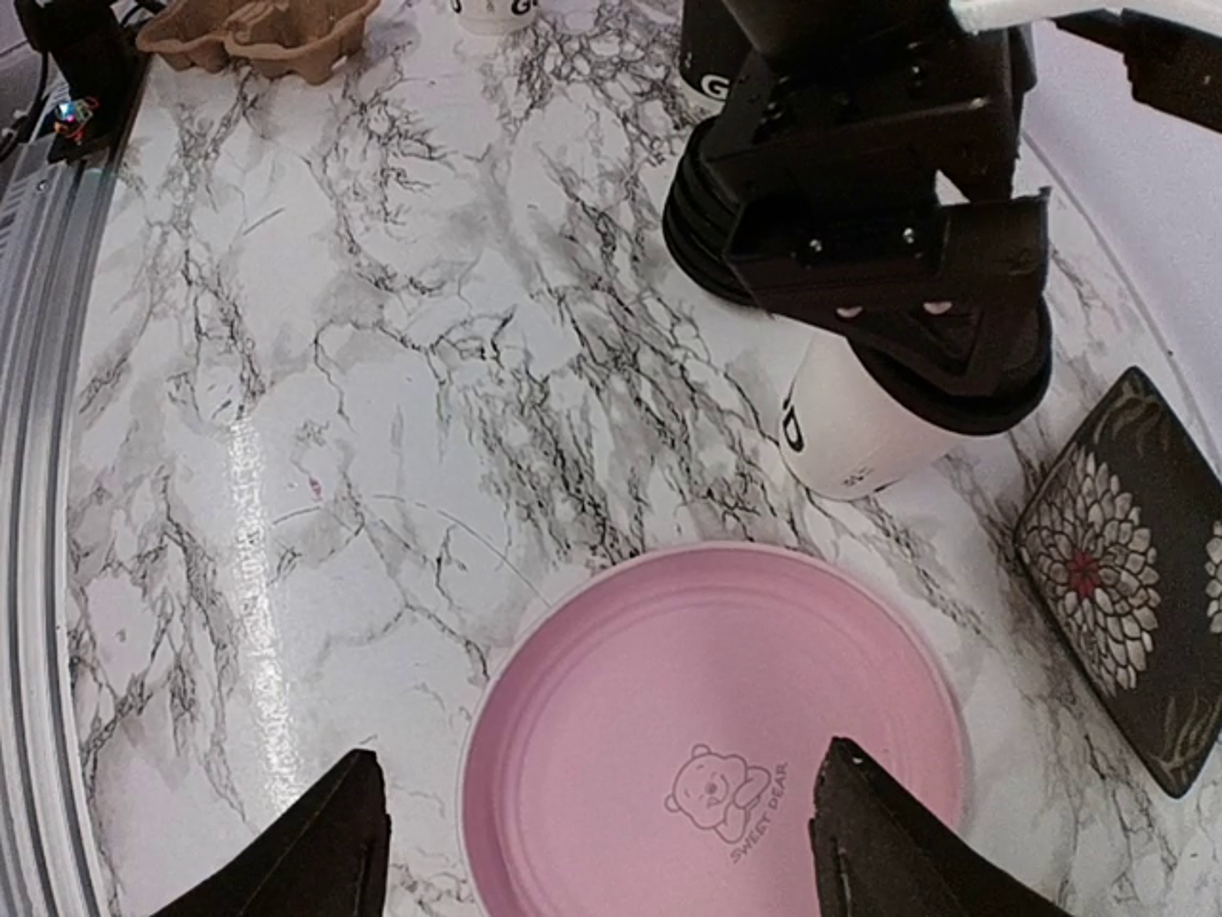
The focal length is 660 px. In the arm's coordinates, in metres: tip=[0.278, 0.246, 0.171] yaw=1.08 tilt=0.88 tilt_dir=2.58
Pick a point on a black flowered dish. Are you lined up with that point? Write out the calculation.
Black flowered dish: pixel (1117, 535)
Spot straight below the gripper: (566, 754)
Offset right in the picture ≈ 0.303 m
Offset up in the picture ≈ 0.079 m
Picture right, in the arm's axes = (cos(yaw), sin(yaw)) = (cos(1.08), sin(1.08)) = (0.471, 0.882)
Picture up, in the arm's axes = (-sin(yaw), cos(yaw)) = (-0.882, 0.471)
Move = offset right · picture right + offset up · picture up = 0.303 · (0.471, 0.882) + 0.079 · (-0.882, 0.471) = (0.073, 0.304) m
Target = tip + move = (0.278, 0.246) + (0.073, 0.304) = (0.351, 0.550) m
Distance to move = √(0.073² + 0.304²) = 0.313 m
Lined up (within 0.02 m)? 0.313 ≥ 0.02, so no
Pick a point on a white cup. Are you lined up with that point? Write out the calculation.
White cup: pixel (850, 440)
Spot straight below the gripper: (566, 754)
Offset right in the picture ≈ 0.105 m
Offset up in the picture ≈ 0.109 m
Picture right, in the arm's axes = (cos(yaw), sin(yaw)) = (cos(1.08), sin(1.08)) = (0.471, 0.882)
Picture up, in the arm's axes = (-sin(yaw), cos(yaw)) = (-0.882, 0.471)
Move = offset right · picture right + offset up · picture up = 0.105 · (0.471, 0.882) + 0.109 · (-0.882, 0.471) = (-0.047, 0.144) m
Target = tip + move = (0.278, 0.246) + (-0.047, 0.144) = (0.231, 0.390) m
Distance to move = √((-0.047)² + 0.144²) = 0.151 m
Lined up (within 0.02 m)? 0.151 ≥ 0.02, so no
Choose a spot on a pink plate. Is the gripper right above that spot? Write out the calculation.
Pink plate: pixel (652, 736)
Spot straight below the gripper: (566, 754)
Offset right in the picture ≈ 0.033 m
Offset up in the picture ≈ 0.006 m
Picture right, in the arm's axes = (cos(yaw), sin(yaw)) = (cos(1.08), sin(1.08)) = (0.471, 0.882)
Picture up, in the arm's axes = (-sin(yaw), cos(yaw)) = (-0.882, 0.471)
Move = offset right · picture right + offset up · picture up = 0.033 · (0.471, 0.882) + 0.006 · (-0.882, 0.471) = (0.010, 0.032) m
Target = tip + move = (0.278, 0.246) + (0.010, 0.032) = (0.288, 0.278) m
Distance to move = √(0.010² + 0.032²) = 0.034 m
Lined up (within 0.02 m)? 0.034 ≥ 0.02, so no
